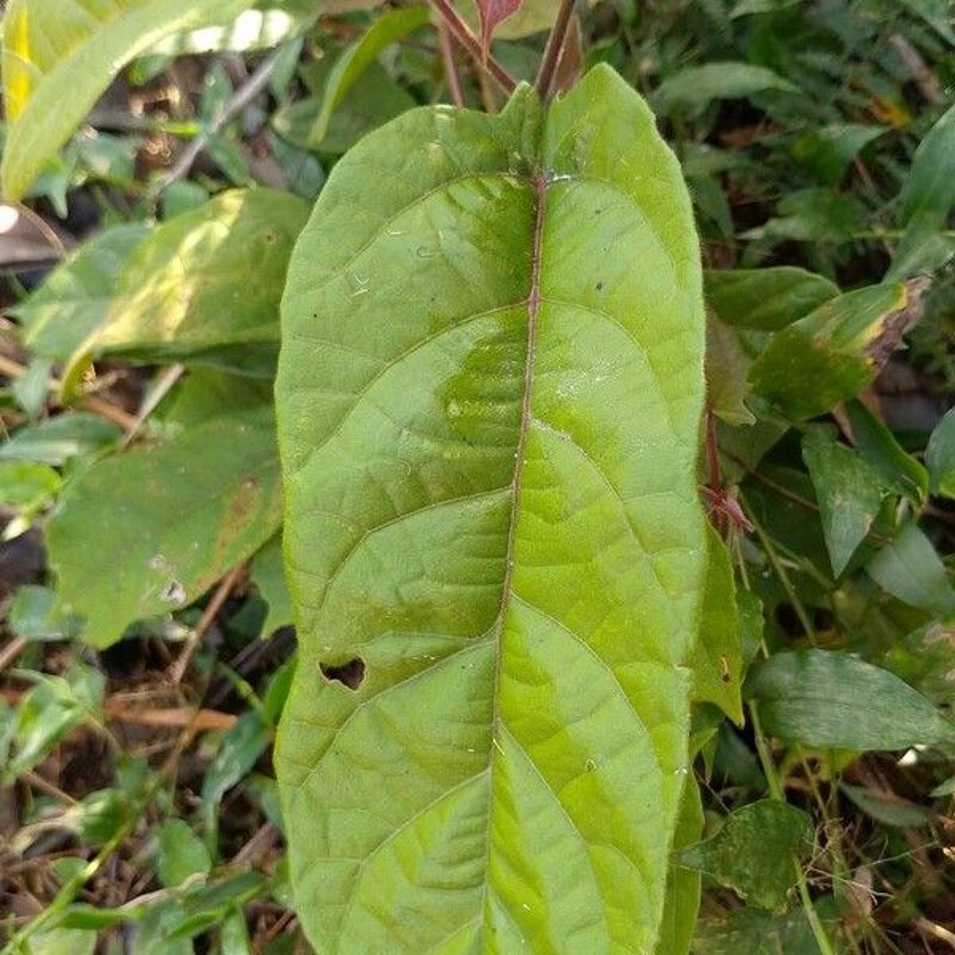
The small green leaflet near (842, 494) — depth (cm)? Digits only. 45.7
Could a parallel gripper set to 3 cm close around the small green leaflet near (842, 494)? yes
